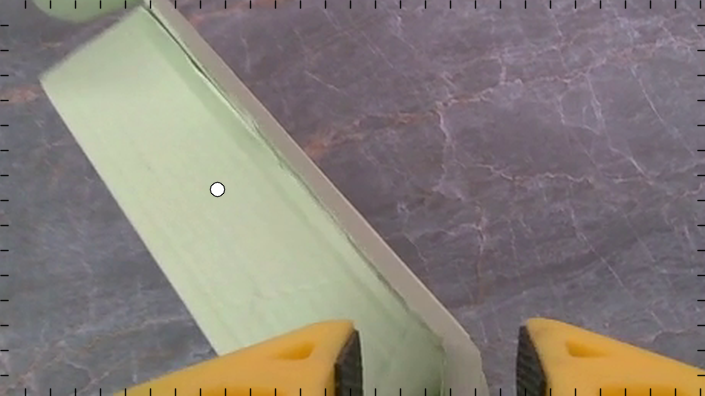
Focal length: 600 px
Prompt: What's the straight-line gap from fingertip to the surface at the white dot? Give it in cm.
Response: 8.5

